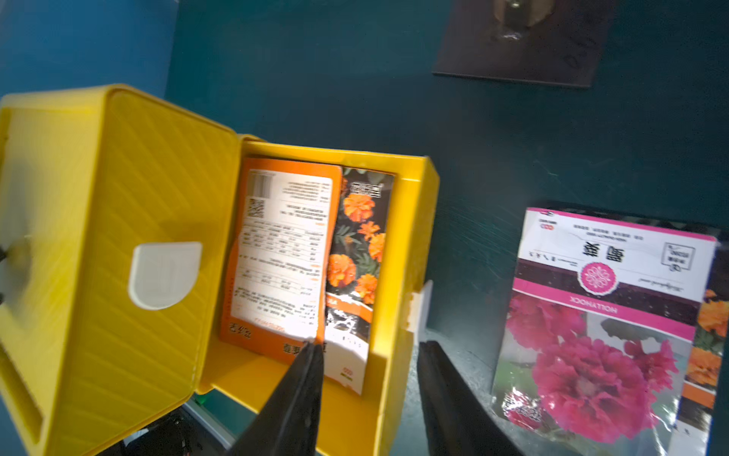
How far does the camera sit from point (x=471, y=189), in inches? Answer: 10.1
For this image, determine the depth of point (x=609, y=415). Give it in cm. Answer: 19.9
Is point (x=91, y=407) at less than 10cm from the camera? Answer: nope
